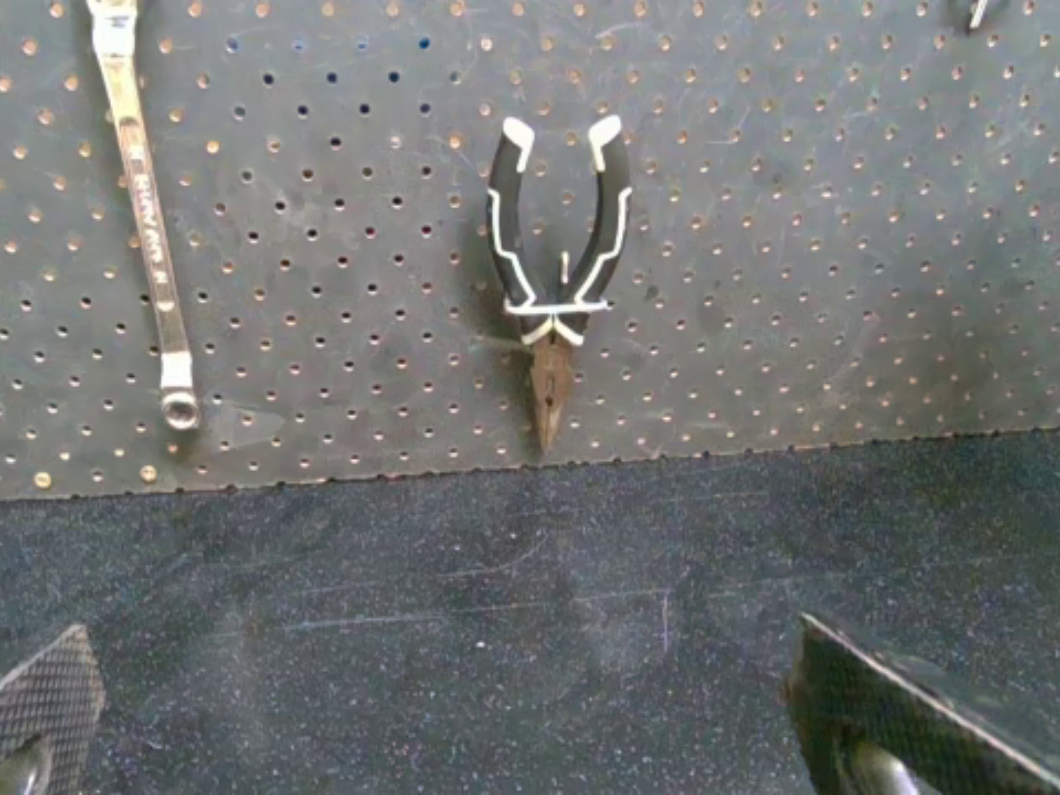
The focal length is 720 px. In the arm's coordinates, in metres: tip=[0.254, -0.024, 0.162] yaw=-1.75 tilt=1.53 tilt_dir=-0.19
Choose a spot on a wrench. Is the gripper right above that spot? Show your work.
Wrench: at (146, 202)
Going straight down, the gripper lands: below the picture
Offset right in the picture ~ -0.131 m
Offset up in the picture ~ 0.228 m
Picture right, in the arm's axes = (cos(yaw), sin(yaw)) = (cos(-1.75), sin(-1.75)) = (-0.178, -0.984)
Picture up, in the arm's axes = (-sin(yaw), cos(yaw)) = (0.984, -0.178)
Move = offset right * picture right + offset up * picture up = -0.131 * (-0.178, -0.984) + 0.228 * (0.984, -0.178) = (0.248, 0.088) m
New position = tip + move = (0.254, -0.024) + (0.248, 0.088) = (0.502, 0.064) m
Length of the move = sqrt(0.248**2 + 0.088**2) = 0.263 m
Lined up (within 0.02 m)? 0.263 >= 0.02, so no
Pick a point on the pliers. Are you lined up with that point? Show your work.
Pliers: at (550, 385)
Going straight down, the gripper lands: below the picture
Offset right in the picture ~ 0.050 m
Offset up in the picture ~ 0.248 m
Picture right, in the arm's axes = (cos(yaw), sin(yaw)) = (cos(-1.75), sin(-1.75)) = (-0.178, -0.984)
Picture up, in the arm's axes = (-sin(yaw), cos(yaw)) = (0.984, -0.178)
Move = offset right * picture right + offset up * picture up = 0.050 * (-0.178, -0.984) + 0.248 * (0.984, -0.178) = (0.235, -0.093) m
New position = tip + move = (0.254, -0.024) + (0.235, -0.093) = (0.489, -0.117) m
Length of the move = sqrt(0.235**2 + (-0.093)**2) = 0.253 m
Lined up (within 0.02 m)? 0.253 >= 0.02, so no
